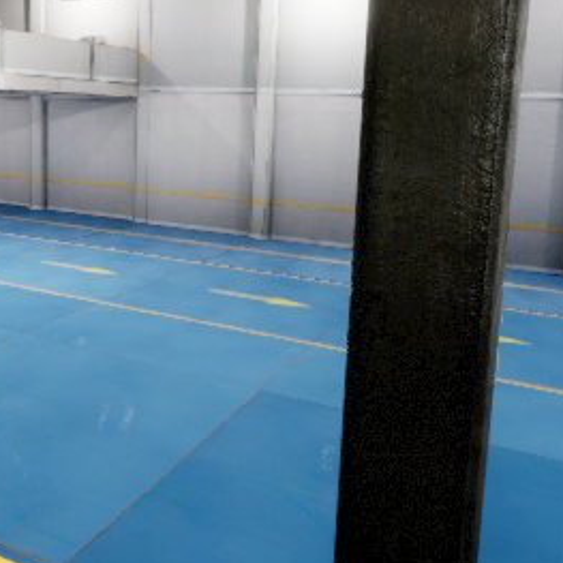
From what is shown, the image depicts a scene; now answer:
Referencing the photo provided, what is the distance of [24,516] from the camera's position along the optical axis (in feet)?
19.7

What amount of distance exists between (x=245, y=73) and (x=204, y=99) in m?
1.43

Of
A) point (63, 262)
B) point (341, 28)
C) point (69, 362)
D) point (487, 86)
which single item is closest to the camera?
point (487, 86)

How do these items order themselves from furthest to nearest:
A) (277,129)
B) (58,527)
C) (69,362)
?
(277,129), (69,362), (58,527)

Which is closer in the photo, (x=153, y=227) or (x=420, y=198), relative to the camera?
(x=420, y=198)

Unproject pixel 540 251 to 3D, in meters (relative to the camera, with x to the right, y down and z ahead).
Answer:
(5.87, -0.82, 16.80)

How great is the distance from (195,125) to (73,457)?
13707 mm

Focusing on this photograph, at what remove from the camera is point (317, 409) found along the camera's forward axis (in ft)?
28.3

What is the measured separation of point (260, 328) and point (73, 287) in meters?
4.05

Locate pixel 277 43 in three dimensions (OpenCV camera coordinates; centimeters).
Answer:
(-16, -639, 1777)

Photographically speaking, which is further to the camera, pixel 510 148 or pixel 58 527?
pixel 58 527

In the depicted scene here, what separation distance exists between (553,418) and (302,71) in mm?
11648

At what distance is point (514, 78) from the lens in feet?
6.76

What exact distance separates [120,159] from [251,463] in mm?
15201

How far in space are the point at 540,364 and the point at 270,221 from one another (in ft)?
31.6

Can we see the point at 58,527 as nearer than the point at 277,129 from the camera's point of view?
Yes

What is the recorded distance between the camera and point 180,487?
6699 millimetres

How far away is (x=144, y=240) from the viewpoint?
17.9 m

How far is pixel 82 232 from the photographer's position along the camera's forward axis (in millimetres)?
18567

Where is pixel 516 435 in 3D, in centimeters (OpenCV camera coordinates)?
(258, 167, 842)

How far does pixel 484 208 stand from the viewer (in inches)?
83.7

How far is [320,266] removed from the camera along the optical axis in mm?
16164

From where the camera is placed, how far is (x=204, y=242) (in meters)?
18.1
